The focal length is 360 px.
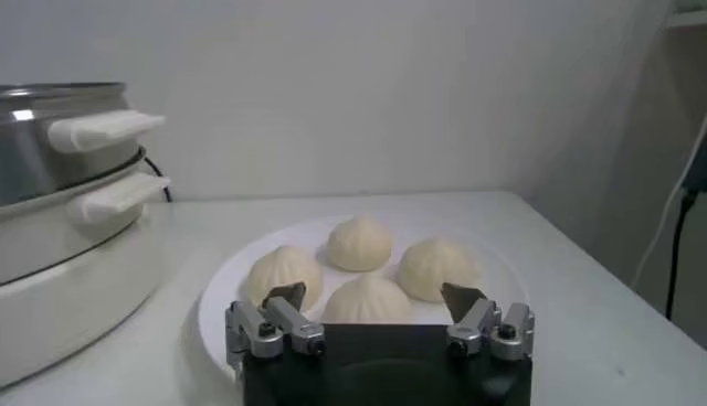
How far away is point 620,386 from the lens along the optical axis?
28.9 cm

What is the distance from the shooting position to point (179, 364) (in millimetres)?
318

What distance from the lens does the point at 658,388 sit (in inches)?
11.32

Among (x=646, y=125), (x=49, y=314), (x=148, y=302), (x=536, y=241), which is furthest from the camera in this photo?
(x=646, y=125)

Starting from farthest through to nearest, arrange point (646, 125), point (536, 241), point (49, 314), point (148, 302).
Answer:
point (646, 125), point (536, 241), point (148, 302), point (49, 314)

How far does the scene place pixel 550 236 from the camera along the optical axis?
1.776 ft

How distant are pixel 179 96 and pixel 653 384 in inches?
27.16

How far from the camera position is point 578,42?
578mm

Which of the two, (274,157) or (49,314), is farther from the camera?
(274,157)

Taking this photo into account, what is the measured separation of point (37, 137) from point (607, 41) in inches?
29.21

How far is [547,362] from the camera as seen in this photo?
1.034ft

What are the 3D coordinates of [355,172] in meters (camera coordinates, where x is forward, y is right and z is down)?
(0.650, -0.004, -0.057)

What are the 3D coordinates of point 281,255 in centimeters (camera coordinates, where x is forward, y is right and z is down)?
(36.6, -7.7, 5.1)

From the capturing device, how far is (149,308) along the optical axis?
392 millimetres

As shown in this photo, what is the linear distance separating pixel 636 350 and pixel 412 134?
425 millimetres

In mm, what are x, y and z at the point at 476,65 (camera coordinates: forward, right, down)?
(587, 194, -227)

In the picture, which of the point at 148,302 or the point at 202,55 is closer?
the point at 148,302

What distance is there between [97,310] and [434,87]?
538 mm

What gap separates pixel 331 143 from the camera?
62.8cm

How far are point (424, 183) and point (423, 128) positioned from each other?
0.101 m

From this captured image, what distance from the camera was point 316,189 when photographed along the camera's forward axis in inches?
26.03

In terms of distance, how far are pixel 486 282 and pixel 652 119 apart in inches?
19.81

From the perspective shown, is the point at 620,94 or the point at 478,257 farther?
the point at 620,94
